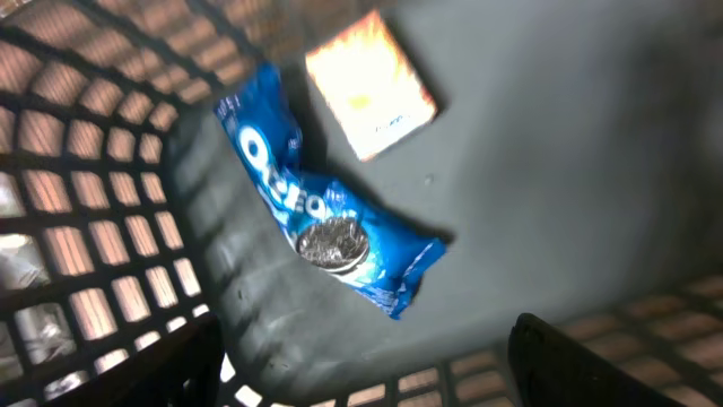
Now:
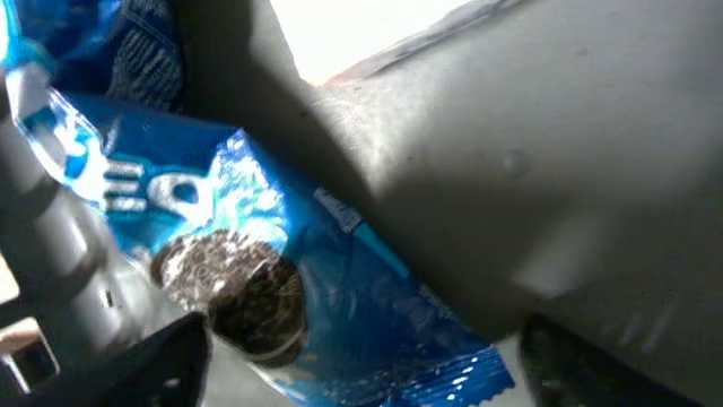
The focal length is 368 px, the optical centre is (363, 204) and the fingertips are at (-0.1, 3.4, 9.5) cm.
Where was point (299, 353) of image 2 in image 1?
[367, 258]
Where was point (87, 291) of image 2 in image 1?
[228, 291]
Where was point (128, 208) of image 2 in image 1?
[299, 211]
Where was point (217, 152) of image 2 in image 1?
[327, 187]
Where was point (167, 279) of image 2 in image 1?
[302, 247]
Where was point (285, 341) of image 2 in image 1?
[360, 255]
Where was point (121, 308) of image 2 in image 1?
[247, 298]
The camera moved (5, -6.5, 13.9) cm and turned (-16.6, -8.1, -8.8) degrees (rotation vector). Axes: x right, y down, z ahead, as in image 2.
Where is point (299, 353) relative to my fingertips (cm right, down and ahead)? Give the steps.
In image 1: (367, 258)
Lens distortion: small
Corrected for the turn = (367, 258) rotated by (16.6, 8.1, 8.8) degrees = (419, 155)
Parallax in y = 155 - 353 = -198 px
Pixels from centre = 155 - 204 = -49 px
Depth = (focal length * move down - pixels from centre * move ahead) / parallax = (368 * (-6.5) - (-49) * 13.9) / (-198) = (-2392 - (-681.1)) / (-198) = -1710.9 / (-198) = 8.6 cm
Right of the camera = (x - centre x) * depth / focal length = (299 - 363) * 8.6 / 368 = -1.5 cm
Down from the camera = (y - centre y) * depth / focal length = (353 - 204) * 8.6 / 368 = 3.5 cm
From the fingertips = (right, down, depth) - fingertips = (-1.5, 3.5, 8.6) - (-0.1, 3.4, 9.5) = (-1.4, 0.1, -0.9) cm
Would closing now pinch that exact spot? yes
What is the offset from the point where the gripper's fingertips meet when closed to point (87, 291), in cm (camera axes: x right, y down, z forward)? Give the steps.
In image 1: (228, 291)
Lens distortion: small
Corrected for the turn = (228, 291) rotated by (16.6, 8.1, 8.8) degrees = (283, 165)
Parallax in x = 283 - 87 = 196 px
Pixels from centre = 283 - 363 = -80 px
Depth = (focal length * move right - pixels from centre * move ahead) / parallax = (368 * 5 - (-80) * 13.9) / 196 = (1840 - (-1112)) / 196 = 2952 / 196 = 15.1 cm
Right of the camera ≈ -11.5 cm
Down from the camera ≈ 3.6 cm
From the fingertips = (right, down, depth) - fingertips = (-11.5, 3.6, 15.1) - (-0.1, 3.4, 9.5) = (-11.4, 0.2, 5.6) cm
Would closing now pinch that exact spot? no
